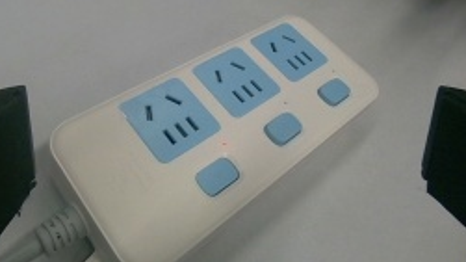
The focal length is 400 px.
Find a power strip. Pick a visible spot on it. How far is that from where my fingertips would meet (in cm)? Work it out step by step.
Where the fingertips would meet: at (225, 99), depth: about 11.4 cm
Power strip: at (173, 153), depth: about 16.9 cm
Forward = object depth - fingertip depth = 16.9 - 11.4 = 5.5 cm
Right of the fingertips: about -1.7 cm
Down from the fingertips: about 2.6 cm
Straight-line distance = sqrt(forward^2 + right^2 + down^2) = sqrt(5.5^2 + (-1.7)^2 + 2.6^2) = 6.3 cm
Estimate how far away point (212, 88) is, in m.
0.195
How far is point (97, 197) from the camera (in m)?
0.151
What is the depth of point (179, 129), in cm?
17.7
